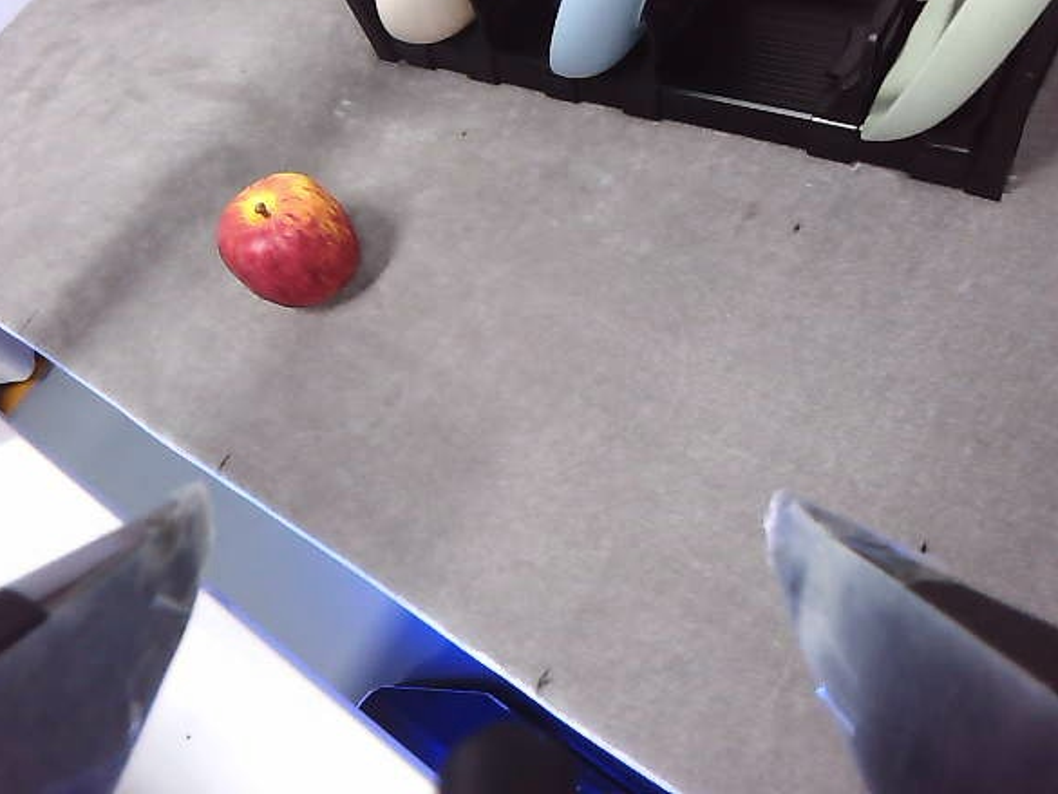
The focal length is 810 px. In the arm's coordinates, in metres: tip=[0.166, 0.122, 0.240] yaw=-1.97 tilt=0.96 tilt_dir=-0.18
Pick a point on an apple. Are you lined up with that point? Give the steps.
Apple: pixel (286, 237)
Spot straight below the gripper: (659, 726)
Error right in the image ~ -0.169 m
Error up in the image ~ 0.237 m
Image right, in the arm's axes = (cos(yaw), sin(yaw)) = (cos(-1.97), sin(-1.97)) = (-0.389, -0.921)
Image up, in the arm's axes = (-sin(yaw), cos(yaw)) = (0.921, -0.389)
Move = error right * image right + error up * image up = -0.169 * (-0.389, -0.921) + 0.237 * (0.921, -0.389) = (0.284, 0.063) m
Goal = tip + move = (0.166, 0.122) + (0.284, 0.063) = (0.450, 0.185) m
Length of the move = sqrt(0.284**2 + 0.063**2) = 0.291 m
Lined up (within 0.02 m)? 0.291 >= 0.02, so no
